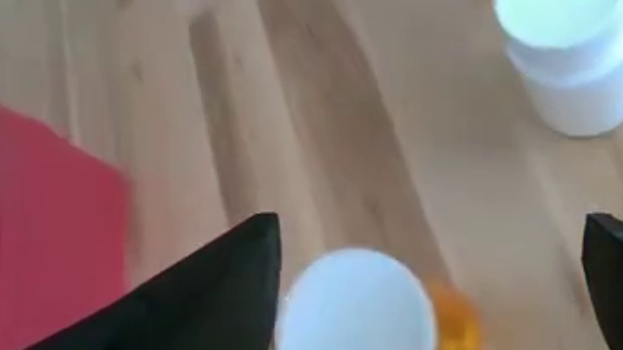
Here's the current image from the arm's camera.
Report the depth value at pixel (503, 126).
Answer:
219 millimeters
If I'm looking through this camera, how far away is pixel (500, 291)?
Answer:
204 millimeters
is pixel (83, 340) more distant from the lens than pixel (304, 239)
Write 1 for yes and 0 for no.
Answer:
0
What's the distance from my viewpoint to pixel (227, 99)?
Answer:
295 millimeters
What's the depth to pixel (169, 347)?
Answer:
66 millimeters
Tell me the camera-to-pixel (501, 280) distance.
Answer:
205 millimeters
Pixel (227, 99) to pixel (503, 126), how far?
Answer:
140 millimeters
